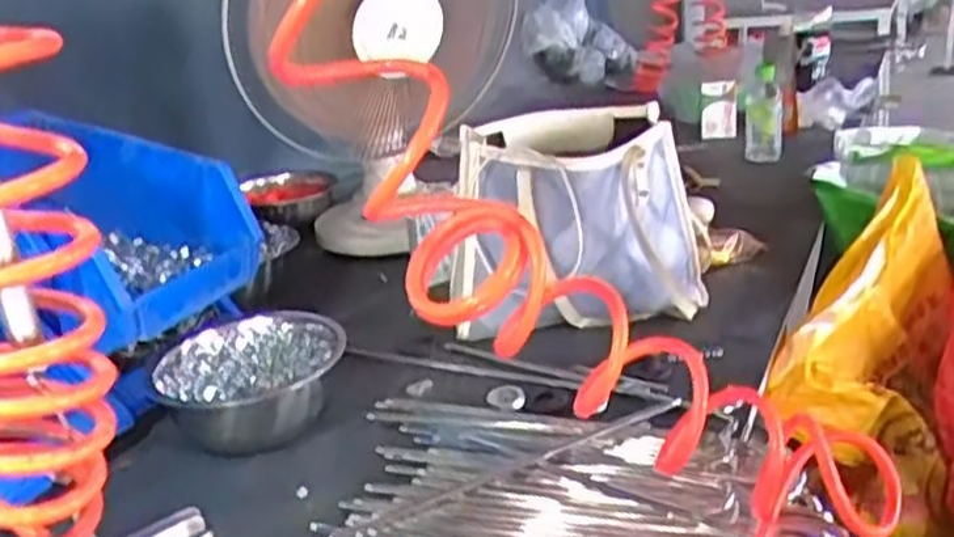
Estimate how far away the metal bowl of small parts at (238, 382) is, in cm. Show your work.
Edges: (154, 393), (347, 339)
Physical size: about 19.4 cm
Size in the image = sqrt((347 - 154)^2 + (393 - 339)^2) = 200 px
Focal length: about 920 px
Depth = focal length * physical size / size in the image = 920 * 19.4 / 200 = 89.2 cm
